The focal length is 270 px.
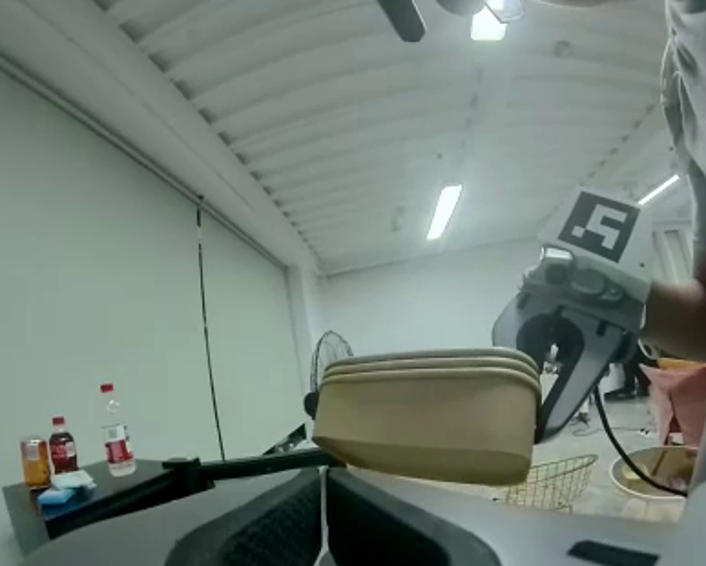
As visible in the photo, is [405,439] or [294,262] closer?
[405,439]

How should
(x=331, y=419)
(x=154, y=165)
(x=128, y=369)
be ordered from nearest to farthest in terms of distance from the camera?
(x=331, y=419), (x=128, y=369), (x=154, y=165)

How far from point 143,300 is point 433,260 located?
3363mm

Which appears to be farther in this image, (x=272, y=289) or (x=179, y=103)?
(x=272, y=289)

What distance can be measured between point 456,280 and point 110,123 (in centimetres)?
370.5

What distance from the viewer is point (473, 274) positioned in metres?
3.615

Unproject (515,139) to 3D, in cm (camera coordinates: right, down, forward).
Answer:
(128.9, -117.7, 200.2)

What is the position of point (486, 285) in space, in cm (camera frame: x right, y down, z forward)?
(178.1, -0.2, 355.7)

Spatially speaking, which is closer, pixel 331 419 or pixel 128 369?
pixel 331 419

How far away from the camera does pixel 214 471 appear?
0.479 m

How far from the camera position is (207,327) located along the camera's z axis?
4.986 ft

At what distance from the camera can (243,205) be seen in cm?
192.2

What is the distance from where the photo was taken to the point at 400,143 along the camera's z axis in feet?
6.509

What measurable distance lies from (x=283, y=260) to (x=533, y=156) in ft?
8.502

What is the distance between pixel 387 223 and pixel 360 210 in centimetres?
45.5

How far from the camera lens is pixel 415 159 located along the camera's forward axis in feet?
7.121

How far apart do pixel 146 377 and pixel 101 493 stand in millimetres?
828

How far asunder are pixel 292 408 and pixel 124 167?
2.330 m

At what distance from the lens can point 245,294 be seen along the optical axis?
208.4 cm

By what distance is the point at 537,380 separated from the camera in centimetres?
13.9

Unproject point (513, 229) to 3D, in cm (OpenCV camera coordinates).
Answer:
(216.4, -78.1, 353.9)

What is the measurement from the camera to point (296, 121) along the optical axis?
64.59 inches

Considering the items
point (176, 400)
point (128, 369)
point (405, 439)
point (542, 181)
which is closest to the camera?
point (405, 439)
